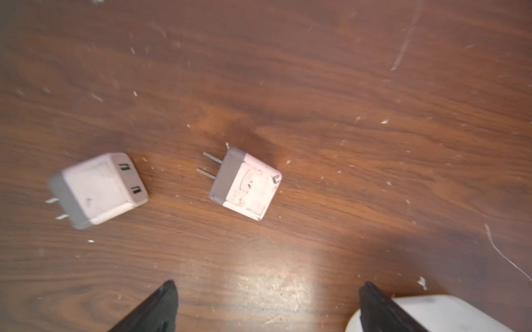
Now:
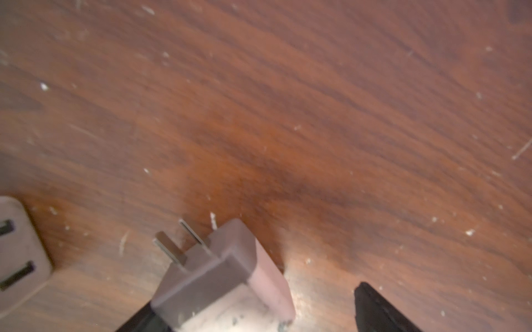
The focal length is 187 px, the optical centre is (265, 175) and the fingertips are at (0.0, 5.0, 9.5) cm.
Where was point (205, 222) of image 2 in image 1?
[223, 149]
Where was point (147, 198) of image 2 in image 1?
[191, 141]
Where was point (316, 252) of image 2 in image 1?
[292, 155]
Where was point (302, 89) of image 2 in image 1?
[259, 62]
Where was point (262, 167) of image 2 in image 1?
[247, 109]
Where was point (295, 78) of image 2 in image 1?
[254, 57]
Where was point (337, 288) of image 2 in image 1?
[311, 176]
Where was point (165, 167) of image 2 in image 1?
[197, 121]
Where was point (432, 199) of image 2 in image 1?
[352, 106]
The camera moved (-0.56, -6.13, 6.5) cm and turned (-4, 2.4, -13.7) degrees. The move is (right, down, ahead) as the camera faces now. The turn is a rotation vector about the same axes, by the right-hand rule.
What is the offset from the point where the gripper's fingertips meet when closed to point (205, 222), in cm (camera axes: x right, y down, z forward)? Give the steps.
Match in image 1: (223, 149)
Lens distortion: small
Corrected for the turn = (223, 149) rotated by (4, -2.4, 13.7) degrees = (223, 125)
Parallax in y = 125 - 222 = -97 px
Pixels from centre = 125 - 175 = -50 px
Depth = (focal length * move down - pixels from centre * move ahead) / parallax = (187 * (-6.13) - (-50) * 6.5) / (-97) = (-1146.31 - (-325)) / (-97) = -821.31 / (-97) = 8.5 cm
Right of the camera: about -2.8 cm
Down from the camera: about 2.0 cm
From the fingertips = (right, down, depth) - fingertips = (-2.8, 2.0, 8.5) - (0.0, 5.0, 9.5) = (-2.8, -3.0, -1.0) cm
Between the fingers? no
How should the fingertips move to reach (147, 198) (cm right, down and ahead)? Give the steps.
Match in image 1: (191, 141)
Lens distortion: small
Corrected for the turn = (191, 141) rotated by (4, -2.4, 13.7) degrees = (193, 108)
Parallax in y = 108 - 198 = -90 px
Pixels from centre = 108 - 175 = -67 px
Depth = (focal length * move down - pixels from centre * move ahead) / parallax = (187 * (-6.13) - (-67) * 6.5) / (-90) = (-1146.31 - (-435.5)) / (-90) = -710.81 / (-90) = 7.9 cm
Right of the camera = (x - centre x) * depth / focal length = (147 - 265) * 7.9 / 187 = -5.0 cm
Down from the camera = (y - centre y) * depth / focal length = (198 - 175) * 7.9 / 187 = 1.0 cm
From the fingertips = (right, down, depth) - fingertips = (-5.0, 1.0, 7.9) - (0.0, 5.0, 9.5) = (-5.0, -4.0, -1.6) cm
Between the fingers? no
